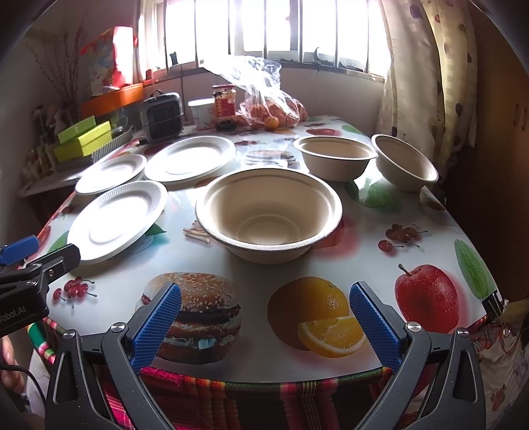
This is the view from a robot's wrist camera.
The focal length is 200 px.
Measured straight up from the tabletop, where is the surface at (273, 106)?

Roughly 62 mm

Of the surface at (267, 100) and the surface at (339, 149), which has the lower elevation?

The surface at (339, 149)

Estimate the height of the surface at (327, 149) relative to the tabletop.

Roughly 25 mm

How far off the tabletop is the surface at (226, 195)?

Roughly 31 mm

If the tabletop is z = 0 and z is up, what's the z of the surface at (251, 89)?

Roughly 110 mm

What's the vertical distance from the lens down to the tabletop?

Roughly 148 mm

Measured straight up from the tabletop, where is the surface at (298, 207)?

Roughly 15 mm

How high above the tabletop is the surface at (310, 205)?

Roughly 23 mm

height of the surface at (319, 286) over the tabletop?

Roughly 0 mm

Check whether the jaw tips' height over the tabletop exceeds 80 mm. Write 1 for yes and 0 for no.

0

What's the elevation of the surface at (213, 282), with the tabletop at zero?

Roughly 0 mm

